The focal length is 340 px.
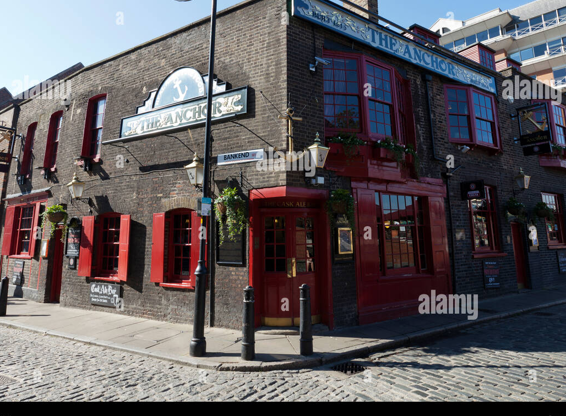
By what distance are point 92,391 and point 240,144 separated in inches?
221

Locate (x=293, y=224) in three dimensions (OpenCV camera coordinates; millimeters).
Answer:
(251, 358, 7918)

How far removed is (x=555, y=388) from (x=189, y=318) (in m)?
7.14

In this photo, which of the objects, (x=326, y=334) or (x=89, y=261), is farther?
(x=89, y=261)

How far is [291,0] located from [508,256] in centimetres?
1104

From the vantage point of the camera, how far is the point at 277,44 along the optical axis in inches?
323

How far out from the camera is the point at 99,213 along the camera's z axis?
11050 mm

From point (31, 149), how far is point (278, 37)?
41.4 feet

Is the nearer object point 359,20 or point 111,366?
point 111,366

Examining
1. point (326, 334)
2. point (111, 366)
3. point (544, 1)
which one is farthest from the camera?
point (544, 1)

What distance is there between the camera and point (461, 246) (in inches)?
427

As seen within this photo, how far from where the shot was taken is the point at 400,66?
10.3m

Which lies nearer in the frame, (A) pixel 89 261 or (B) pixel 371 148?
(B) pixel 371 148

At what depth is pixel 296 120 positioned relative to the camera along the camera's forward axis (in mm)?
7971

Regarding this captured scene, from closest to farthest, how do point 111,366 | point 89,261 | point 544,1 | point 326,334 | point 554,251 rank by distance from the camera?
point 111,366 < point 326,334 < point 89,261 < point 554,251 < point 544,1

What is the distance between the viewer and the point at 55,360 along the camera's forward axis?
626 cm

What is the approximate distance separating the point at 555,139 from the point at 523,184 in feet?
14.9

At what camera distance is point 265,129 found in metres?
8.09

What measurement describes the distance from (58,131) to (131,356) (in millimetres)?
10838

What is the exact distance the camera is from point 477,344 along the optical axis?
265 inches

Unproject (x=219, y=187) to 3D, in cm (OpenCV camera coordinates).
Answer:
(-158, -52, 860)

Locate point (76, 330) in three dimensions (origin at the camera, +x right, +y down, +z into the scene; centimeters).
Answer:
(-485, 286, 829)

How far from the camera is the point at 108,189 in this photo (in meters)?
11.0
